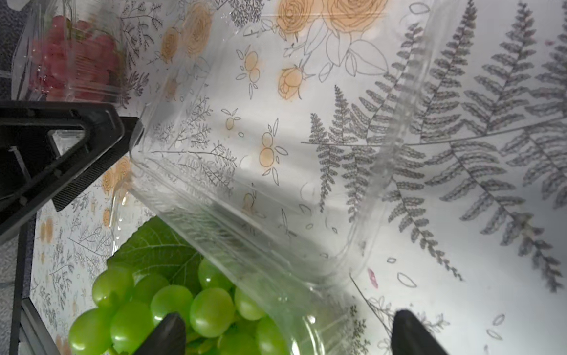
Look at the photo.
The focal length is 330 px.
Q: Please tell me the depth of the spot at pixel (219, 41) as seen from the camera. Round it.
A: ~23cm
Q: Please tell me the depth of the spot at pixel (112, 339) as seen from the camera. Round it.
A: ~16cm
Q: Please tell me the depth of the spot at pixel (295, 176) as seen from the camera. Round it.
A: ~19cm
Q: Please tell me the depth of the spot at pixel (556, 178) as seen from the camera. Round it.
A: ~11cm
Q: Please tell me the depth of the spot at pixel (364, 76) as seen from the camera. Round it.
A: ~16cm
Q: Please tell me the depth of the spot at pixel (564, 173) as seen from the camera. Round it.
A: ~11cm
